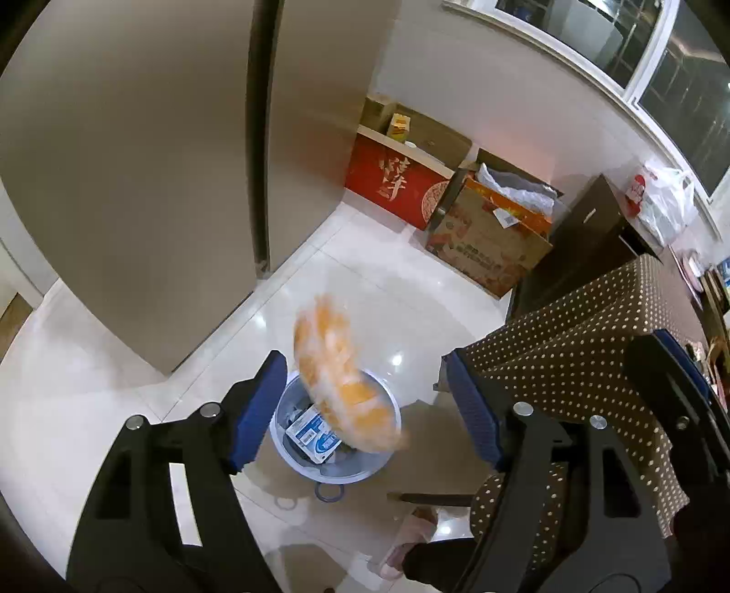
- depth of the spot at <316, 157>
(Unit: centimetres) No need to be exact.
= 73
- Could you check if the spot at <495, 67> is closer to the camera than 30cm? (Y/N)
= N.
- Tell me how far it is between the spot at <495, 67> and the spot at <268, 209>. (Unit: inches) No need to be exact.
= 38
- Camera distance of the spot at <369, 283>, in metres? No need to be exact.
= 0.99
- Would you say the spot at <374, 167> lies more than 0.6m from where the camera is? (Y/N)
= Y.
